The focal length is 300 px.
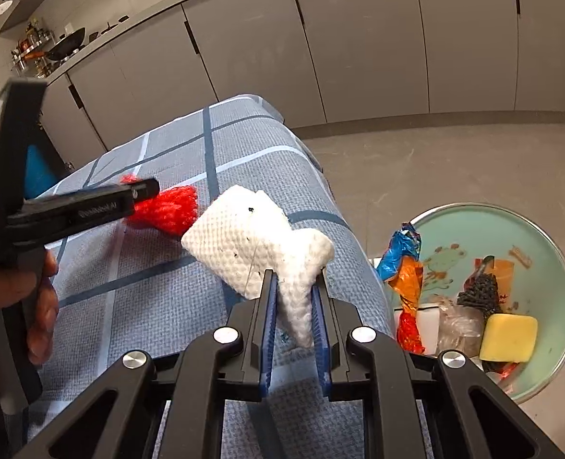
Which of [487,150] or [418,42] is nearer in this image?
[418,42]

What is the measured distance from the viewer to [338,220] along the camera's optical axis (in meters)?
0.215

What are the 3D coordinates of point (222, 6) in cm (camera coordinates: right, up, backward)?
(-22.6, 80.1, -83.4)

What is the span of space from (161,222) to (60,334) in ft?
0.460

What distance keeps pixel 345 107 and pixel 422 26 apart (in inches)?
17.76

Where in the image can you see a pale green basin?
(563, 275)

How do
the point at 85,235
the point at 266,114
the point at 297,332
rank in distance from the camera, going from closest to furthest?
the point at 297,332
the point at 85,235
the point at 266,114

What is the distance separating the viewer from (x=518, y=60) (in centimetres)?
71.8

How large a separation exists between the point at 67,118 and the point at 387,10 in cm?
172.4

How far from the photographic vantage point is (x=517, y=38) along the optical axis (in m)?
0.655

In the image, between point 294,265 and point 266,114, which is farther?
point 266,114

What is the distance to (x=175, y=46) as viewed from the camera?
0.978 meters

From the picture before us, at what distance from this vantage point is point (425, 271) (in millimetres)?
365

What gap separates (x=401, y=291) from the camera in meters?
0.262

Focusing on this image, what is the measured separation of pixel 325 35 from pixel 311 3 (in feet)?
0.423

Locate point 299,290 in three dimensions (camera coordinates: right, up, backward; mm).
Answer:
(6, -23, -109)

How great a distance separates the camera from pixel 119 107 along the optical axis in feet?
4.058

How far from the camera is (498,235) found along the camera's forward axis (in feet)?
0.926
